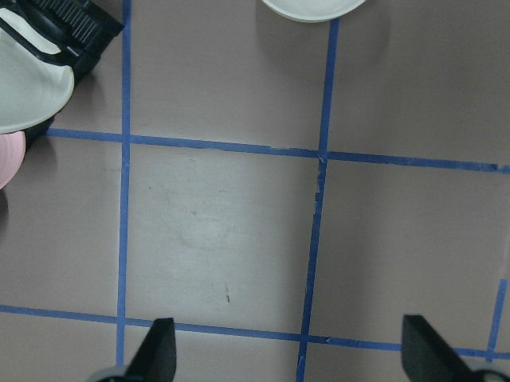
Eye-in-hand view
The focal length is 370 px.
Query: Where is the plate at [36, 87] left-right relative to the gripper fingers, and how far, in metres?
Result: 0.254 metres left
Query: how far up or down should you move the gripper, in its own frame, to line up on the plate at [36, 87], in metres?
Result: 0.143 metres up
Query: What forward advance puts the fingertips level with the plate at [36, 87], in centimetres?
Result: 25.5 centimetres
